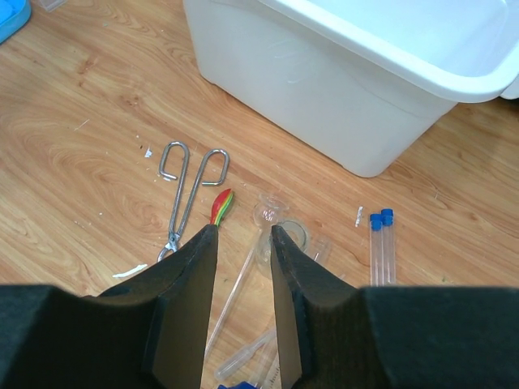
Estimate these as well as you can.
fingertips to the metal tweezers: 7.9 inches.
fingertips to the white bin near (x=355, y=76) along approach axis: 6.0 inches.
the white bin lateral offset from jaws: Right 3.4 inches.
